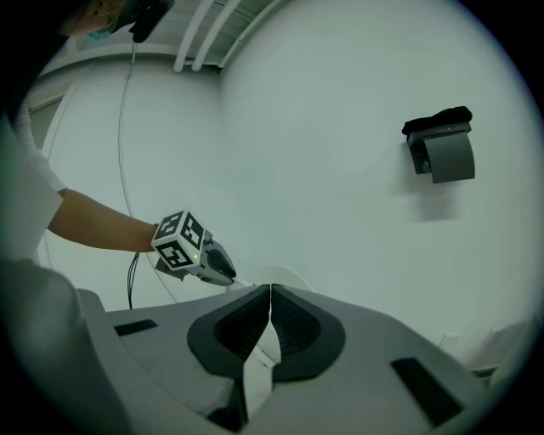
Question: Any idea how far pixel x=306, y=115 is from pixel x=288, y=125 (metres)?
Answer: 0.105 meters

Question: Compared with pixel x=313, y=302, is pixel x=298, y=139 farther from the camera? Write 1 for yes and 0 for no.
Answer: 1

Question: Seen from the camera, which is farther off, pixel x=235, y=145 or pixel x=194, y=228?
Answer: pixel x=235, y=145

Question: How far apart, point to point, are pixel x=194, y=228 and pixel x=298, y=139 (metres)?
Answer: 0.556 meters

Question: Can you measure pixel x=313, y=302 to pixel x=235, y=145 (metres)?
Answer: 1.076 meters

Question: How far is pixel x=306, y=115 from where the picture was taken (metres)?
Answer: 0.464 meters

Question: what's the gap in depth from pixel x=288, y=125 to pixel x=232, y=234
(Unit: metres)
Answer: 0.409 meters

